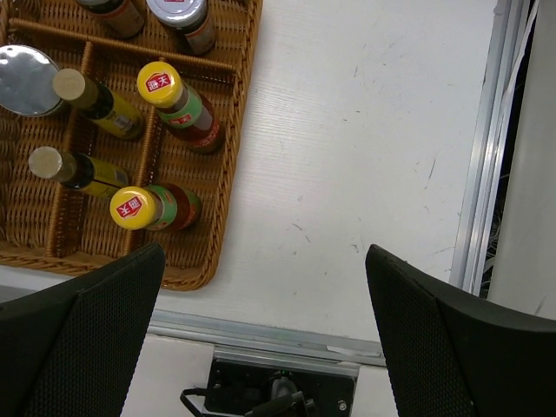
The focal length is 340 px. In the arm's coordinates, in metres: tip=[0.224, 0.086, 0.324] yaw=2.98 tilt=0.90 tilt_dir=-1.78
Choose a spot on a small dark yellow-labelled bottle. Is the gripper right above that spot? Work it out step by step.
Small dark yellow-labelled bottle: pixel (97, 102)
Where the gripper would land: (258, 227)
Gap right in the image ≈ -0.154 m
Gap up in the image ≈ 0.121 m
Image right, in the arm's axes = (cos(yaw), sin(yaw)) = (cos(2.98), sin(2.98)) = (-0.987, 0.161)
Image up, in the arm's axes = (-sin(yaw), cos(yaw)) = (-0.161, -0.987)
Move = gap right · image right + gap up · image up = -0.154 · (-0.987, 0.161) + 0.121 · (-0.161, -0.987) = (0.133, -0.144) m
Target = tip + move = (0.224, 0.086) + (0.133, -0.144) = (0.357, -0.058) m
Length of the move = √(0.133² + (-0.144)²) = 0.196 m
Lined up (within 0.02 m)? 0.196 ≥ 0.02, so no
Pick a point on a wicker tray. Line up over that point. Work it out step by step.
Wicker tray: pixel (61, 230)
Where the gripper would land: (258, 227)
Gap right in the image ≈ -0.233 m
Gap up in the image ≈ -0.005 m
Image right, in the arm's axes = (cos(yaw), sin(yaw)) = (cos(2.98), sin(2.98)) = (-0.987, 0.161)
Image up, in the arm's axes = (-sin(yaw), cos(yaw)) = (-0.161, -0.987)
Move = gap right · image right + gap up · image up = -0.233 · (-0.987, 0.161) + (-0.005) · (-0.161, -0.987) = (0.231, -0.033) m
Target = tip + move = (0.224, 0.086) + (0.231, -0.033) = (0.455, 0.053) m
Length of the move = √(0.231² + (-0.033)²) = 0.233 m
Lined up already (within 0.02 m)? 0.233 ≥ 0.02, so no
